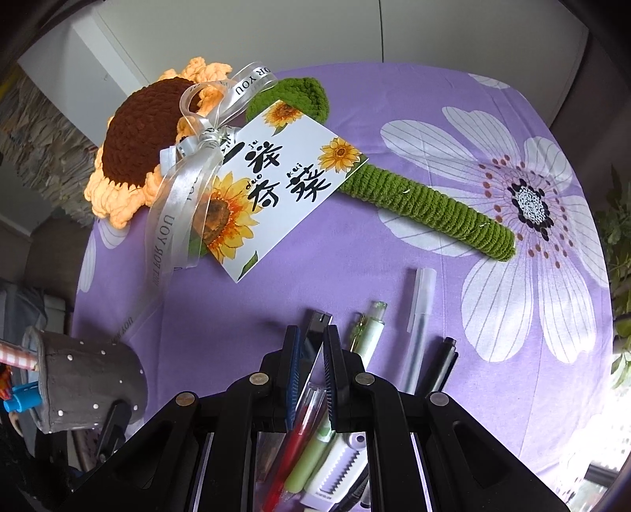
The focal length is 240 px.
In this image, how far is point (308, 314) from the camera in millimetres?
143

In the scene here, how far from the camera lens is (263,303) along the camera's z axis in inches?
5.89

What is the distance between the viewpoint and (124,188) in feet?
0.533

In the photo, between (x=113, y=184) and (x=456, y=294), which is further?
(x=113, y=184)

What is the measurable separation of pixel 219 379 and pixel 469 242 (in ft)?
0.591

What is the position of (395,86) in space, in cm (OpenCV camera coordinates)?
(8.6, -19.2, 19.1)

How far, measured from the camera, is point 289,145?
143 mm

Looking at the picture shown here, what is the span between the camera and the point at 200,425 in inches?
2.42

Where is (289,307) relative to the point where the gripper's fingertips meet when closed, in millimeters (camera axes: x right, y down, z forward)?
(-16, -14, 17)

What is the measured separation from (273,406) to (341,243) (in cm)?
10.7

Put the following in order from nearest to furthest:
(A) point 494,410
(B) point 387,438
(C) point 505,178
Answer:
(B) point 387,438
(A) point 494,410
(C) point 505,178

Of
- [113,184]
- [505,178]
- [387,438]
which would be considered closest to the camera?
[387,438]

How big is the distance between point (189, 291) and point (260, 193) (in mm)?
88

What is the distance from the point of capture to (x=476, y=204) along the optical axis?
14.3 cm

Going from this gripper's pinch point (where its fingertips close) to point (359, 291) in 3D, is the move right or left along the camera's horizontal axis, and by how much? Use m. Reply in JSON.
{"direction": "right", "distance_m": 0.026}

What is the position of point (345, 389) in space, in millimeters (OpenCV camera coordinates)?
(11, 40, 74)

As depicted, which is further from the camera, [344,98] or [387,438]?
[344,98]

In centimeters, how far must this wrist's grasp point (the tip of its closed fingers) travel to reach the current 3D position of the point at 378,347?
3.7

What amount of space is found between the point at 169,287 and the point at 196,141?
0.112 metres

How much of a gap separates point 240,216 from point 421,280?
0.114 meters

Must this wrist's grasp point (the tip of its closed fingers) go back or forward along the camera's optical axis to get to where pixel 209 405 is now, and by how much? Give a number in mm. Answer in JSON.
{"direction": "back", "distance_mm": 62}

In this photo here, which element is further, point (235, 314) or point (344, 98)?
point (344, 98)

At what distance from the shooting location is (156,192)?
16.5 centimetres

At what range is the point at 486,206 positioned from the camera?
14.1 cm

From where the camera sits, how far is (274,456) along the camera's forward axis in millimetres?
116

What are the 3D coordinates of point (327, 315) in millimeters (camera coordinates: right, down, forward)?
(8, 26, 137)

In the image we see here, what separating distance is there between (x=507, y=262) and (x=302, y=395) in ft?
0.519
